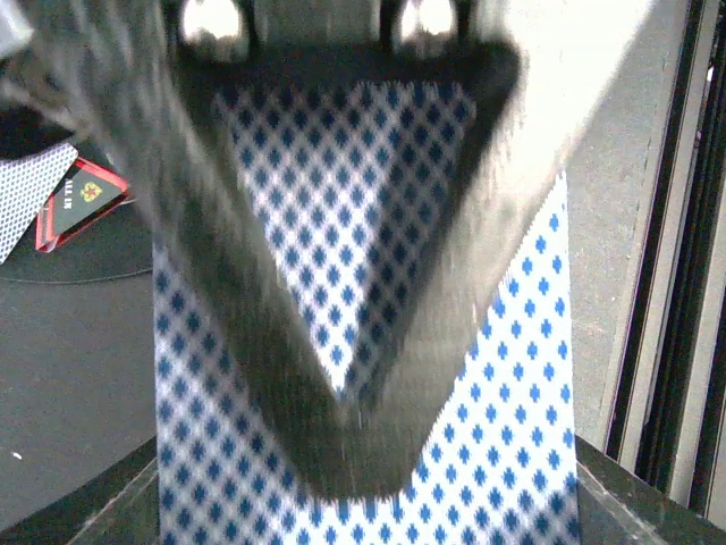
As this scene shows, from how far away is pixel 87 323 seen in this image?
26.5cm

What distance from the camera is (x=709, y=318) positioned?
23.1cm

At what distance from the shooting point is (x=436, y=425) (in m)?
0.062

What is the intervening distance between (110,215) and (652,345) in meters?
0.322

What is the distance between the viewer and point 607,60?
0.153 feet

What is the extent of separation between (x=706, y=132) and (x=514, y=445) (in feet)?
0.887

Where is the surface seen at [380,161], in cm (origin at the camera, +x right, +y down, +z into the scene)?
(0.2, -1.7, 6.7)

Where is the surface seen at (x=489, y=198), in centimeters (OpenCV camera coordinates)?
(1.5, -0.9, 5.2)

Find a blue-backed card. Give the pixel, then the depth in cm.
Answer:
(511, 397), 6.7 cm

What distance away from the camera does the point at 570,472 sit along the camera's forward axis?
6.7 centimetres

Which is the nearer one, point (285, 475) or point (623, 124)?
point (285, 475)

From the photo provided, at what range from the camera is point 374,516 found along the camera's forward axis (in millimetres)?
65

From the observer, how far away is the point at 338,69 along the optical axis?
5.6 centimetres

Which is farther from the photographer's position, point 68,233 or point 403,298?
point 68,233

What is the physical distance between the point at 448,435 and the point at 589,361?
20.0cm

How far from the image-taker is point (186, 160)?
0.163 feet

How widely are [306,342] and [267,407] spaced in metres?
0.010
